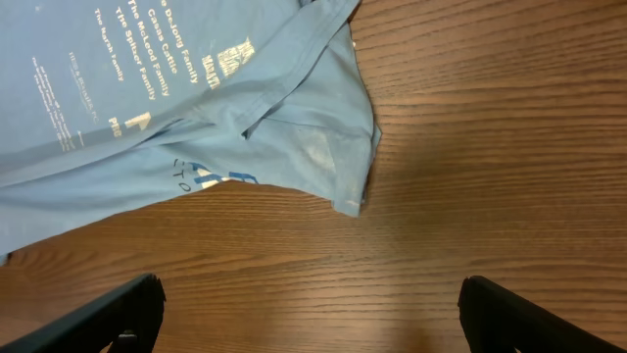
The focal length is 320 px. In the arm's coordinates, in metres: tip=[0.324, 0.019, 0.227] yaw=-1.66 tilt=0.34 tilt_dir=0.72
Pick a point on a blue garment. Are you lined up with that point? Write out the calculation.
Blue garment: at (275, 127)
Spot straight below the gripper: (371, 166)
Offset right in the picture ~ -0.102 m
Offset up in the picture ~ 0.036 m
Picture right, in the arm's axes = (cos(yaw), sin(yaw)) = (cos(-1.66), sin(-1.66)) = (-0.089, -0.996)
Picture up, in the arm's axes = (-sin(yaw), cos(yaw)) = (0.996, -0.089)
Move = offset right * picture right + offset up * picture up = -0.102 * (-0.089, -0.996) + 0.036 * (0.996, -0.089) = (0.045, 0.098) m
Goal = tip + move = (0.324, 0.019) + (0.045, 0.098) = (0.369, 0.117) m
Length of the move = sqrt(0.045**2 + 0.098**2) = 0.108 m
Lined up (within 0.02 m)? 0.108 >= 0.02, so no
